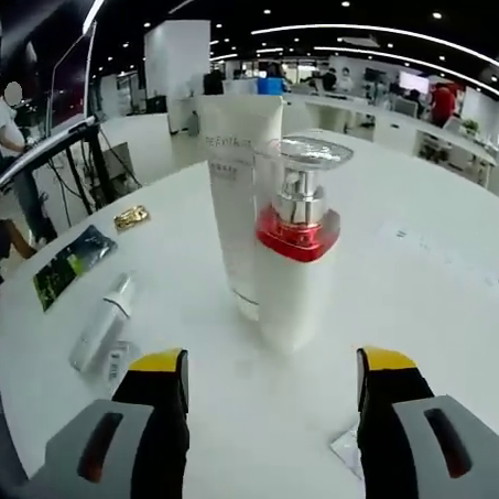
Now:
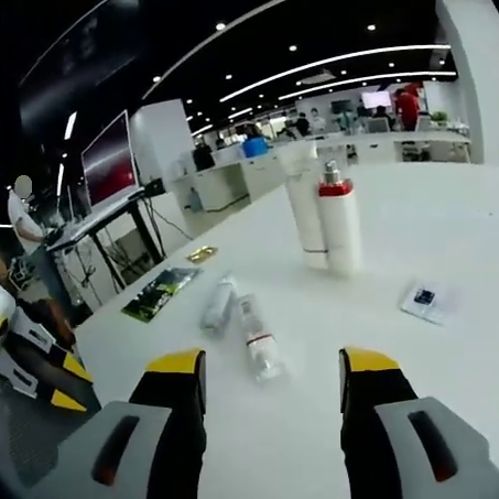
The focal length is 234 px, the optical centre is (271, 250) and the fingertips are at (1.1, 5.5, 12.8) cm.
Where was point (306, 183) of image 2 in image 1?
[242, 190]
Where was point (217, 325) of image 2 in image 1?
[84, 370]
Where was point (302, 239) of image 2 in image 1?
[231, 270]
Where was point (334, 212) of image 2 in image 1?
[279, 278]
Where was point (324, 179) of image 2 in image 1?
[278, 203]
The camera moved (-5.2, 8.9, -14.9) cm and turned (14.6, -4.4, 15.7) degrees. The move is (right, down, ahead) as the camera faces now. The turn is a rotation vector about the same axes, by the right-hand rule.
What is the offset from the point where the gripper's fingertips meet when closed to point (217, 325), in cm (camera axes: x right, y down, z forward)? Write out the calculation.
Same point in image 1: (84, 370)
Lens distortion: too large to triangulate
Estimated depth ≈ 25.8 cm
Right of the camera ≈ -6.3 cm
Down from the camera ≈ 8.8 cm
Offset = (right, down, depth) - fingertips = (-6.3, 8.8, 25.8) - (1.1, 5.5, 12.8) = (-7.4, 3.3, 13.0) cm
If I closed now, would that point be between the fingertips? no
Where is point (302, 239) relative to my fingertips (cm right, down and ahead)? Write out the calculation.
Same point in image 1: (231, 270)
Lens distortion: small
With the camera's turn undone = (231, 270) rotated by (-14.6, 4.4, -15.7) degrees = (263, 340)
Shift in y = 340 - 239 = 101 px
Pixels from centre = 340 - 250 = 90 px
Depth = (focal length · move down - pixels from centre · move ahead) / shift = (234 · 8.9 - 90 · (-14.9)) / 101 = (2082.6 - (-1341)) / 101 = 3423.6 / 101 = 33.9 cm
Right of the camera = (x - centre x) · depth / focal length = (302 - 271) · 33.9 / 234 = 4.5 cm
Down from the camera = (y - centre y) · depth / focal length = (239 - 250) · 33.9 / 234 = -1.6 cm
Offset = (right, down, depth) - fingertips = (4.5, -1.6, 33.9) - (1.1, 5.5, 12.8) = (3.4, -7.1, 21.1) cm
If I closed now, would that point be between the fingertips? no
